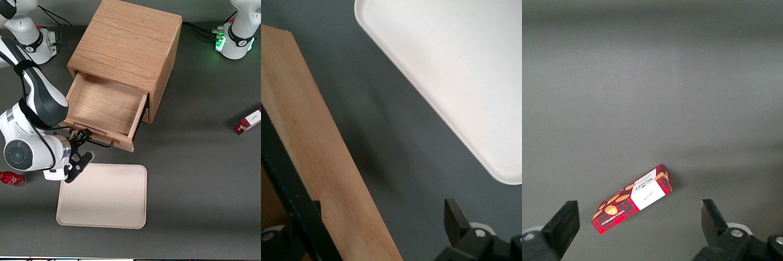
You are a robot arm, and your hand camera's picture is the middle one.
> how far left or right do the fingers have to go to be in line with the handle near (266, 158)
4.7 centimetres left
